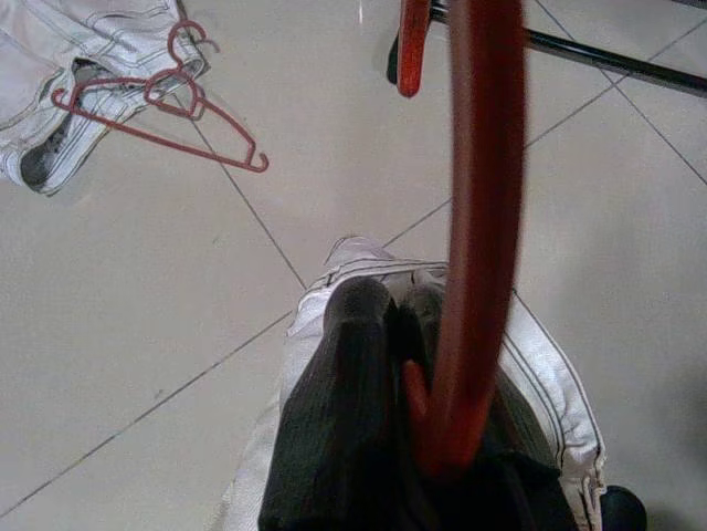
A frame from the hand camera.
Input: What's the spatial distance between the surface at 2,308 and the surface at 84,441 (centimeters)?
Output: Approximately 24.8 centimetres
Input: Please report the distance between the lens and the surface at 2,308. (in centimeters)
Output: Approximately 69.1 centimetres
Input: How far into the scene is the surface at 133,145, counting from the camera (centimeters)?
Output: Approximately 70.7 centimetres
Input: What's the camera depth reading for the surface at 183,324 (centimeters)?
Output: Approximately 65.3 centimetres
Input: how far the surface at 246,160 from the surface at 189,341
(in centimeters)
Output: Approximately 27.9 centimetres
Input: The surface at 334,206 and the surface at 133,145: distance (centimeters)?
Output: Approximately 34.1 centimetres
